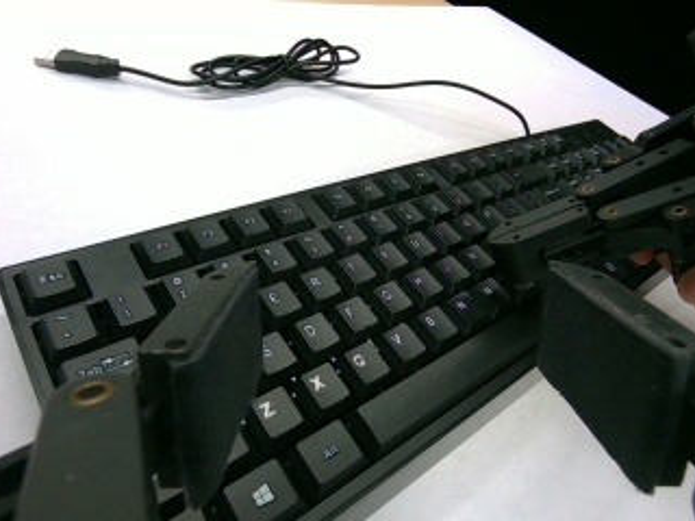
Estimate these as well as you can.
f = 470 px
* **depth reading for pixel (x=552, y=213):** 19.6 cm.
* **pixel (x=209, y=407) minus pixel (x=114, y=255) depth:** -10.5 cm.
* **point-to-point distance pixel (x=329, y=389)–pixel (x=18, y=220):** 15.4 cm.
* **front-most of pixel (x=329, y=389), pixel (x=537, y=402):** Pixel (x=329, y=389).
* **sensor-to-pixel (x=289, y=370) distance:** 16.3 cm.
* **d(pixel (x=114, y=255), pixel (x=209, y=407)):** 12.6 cm.
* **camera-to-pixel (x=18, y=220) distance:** 20.5 cm.
